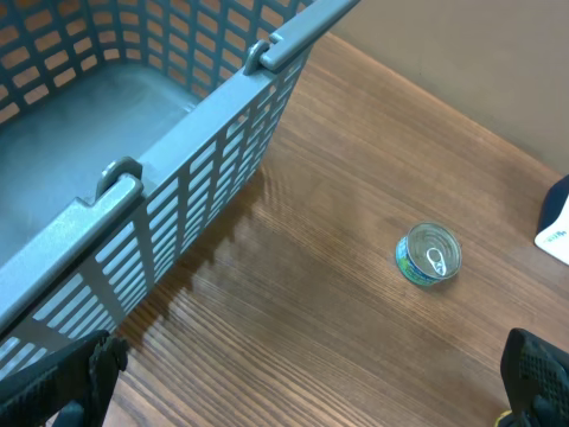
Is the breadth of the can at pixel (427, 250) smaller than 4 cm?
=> no
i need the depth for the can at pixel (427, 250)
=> 0.472 m
